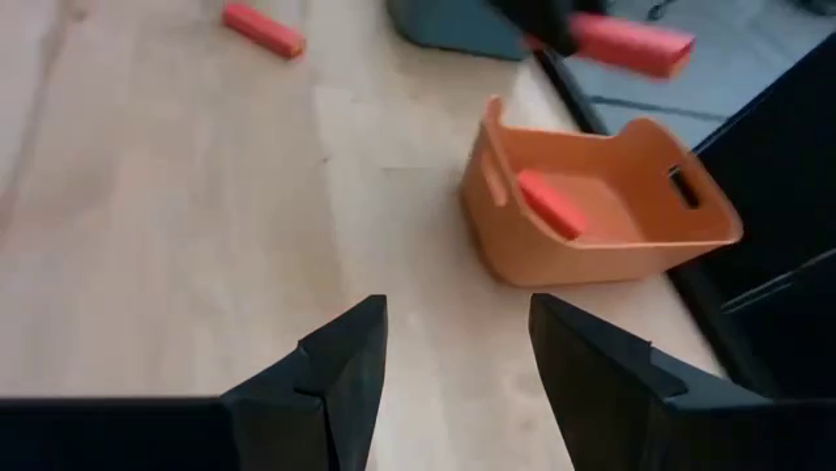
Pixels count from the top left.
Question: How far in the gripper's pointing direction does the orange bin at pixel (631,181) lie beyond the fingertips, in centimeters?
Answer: 30.9 centimeters

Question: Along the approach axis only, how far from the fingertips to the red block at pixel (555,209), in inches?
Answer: 10.3 inches

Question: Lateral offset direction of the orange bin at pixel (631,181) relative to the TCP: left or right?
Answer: Right

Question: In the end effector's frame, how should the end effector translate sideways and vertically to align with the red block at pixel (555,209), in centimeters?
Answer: 10.8 centimeters to the right and 5.3 centimeters down

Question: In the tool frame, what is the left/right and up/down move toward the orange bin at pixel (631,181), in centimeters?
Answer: 19.5 centimeters to the right and 3.7 centimeters down

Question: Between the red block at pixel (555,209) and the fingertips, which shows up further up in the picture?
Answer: The red block at pixel (555,209)

